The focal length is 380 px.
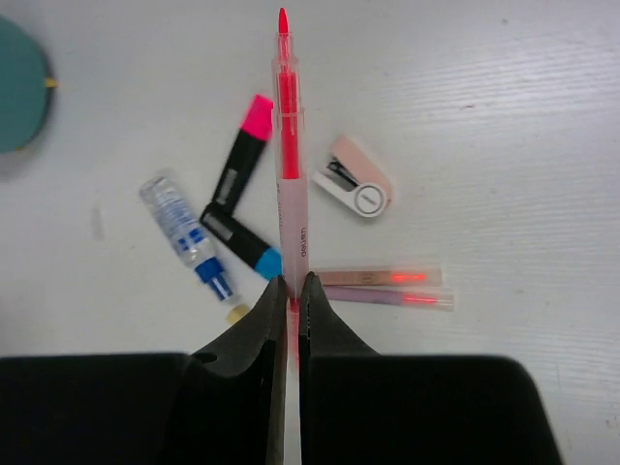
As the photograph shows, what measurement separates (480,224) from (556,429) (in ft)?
0.530

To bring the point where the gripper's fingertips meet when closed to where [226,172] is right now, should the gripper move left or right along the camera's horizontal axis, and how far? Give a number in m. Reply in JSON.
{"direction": "left", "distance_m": 0.070}

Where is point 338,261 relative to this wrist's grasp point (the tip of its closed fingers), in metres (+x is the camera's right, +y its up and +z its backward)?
(0.028, -0.003, -0.173)

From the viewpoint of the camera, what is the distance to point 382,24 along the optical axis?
0.296 meters

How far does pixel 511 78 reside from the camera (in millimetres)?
271

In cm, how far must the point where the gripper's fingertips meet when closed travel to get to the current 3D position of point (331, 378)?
11.7

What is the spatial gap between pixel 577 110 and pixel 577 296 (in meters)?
0.129

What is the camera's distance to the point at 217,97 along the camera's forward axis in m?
0.347

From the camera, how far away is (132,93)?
37.7 cm

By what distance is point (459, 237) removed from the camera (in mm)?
290

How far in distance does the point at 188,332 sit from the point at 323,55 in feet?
0.934

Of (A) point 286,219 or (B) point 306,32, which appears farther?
(B) point 306,32

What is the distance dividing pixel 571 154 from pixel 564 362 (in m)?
0.149

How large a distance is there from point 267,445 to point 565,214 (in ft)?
0.910

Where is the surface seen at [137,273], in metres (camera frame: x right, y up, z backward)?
(-0.180, -0.040, -0.393)

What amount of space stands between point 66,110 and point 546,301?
48.8 cm

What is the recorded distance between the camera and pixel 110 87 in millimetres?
385

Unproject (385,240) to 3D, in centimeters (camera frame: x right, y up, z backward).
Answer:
(5.9, -0.4, -30.8)

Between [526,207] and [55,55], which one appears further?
[55,55]

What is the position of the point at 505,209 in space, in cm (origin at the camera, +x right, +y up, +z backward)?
(14.2, 1.9, -27.9)

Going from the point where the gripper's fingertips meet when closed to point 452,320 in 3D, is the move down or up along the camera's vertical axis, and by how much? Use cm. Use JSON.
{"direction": "down", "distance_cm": 4.7}

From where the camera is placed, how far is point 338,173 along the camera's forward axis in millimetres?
297

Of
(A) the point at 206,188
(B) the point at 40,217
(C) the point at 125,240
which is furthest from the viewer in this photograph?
(B) the point at 40,217

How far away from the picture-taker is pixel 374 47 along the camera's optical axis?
0.982 feet

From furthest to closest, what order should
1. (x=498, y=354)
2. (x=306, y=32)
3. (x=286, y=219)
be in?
(x=306, y=32)
(x=498, y=354)
(x=286, y=219)

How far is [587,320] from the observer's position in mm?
267

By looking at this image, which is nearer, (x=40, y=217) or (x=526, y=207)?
(x=526, y=207)
